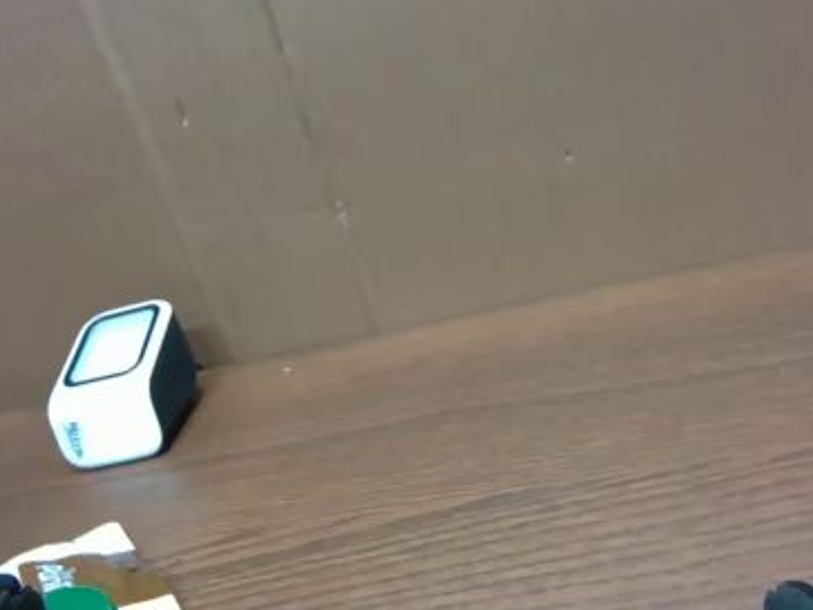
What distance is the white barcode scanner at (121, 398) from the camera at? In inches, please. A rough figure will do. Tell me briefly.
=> From the lens, the white barcode scanner at (121, 398) is about 22 inches away.
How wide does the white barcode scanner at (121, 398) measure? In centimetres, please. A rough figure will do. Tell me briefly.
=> The estimated width of the white barcode scanner at (121, 398) is 12 centimetres.
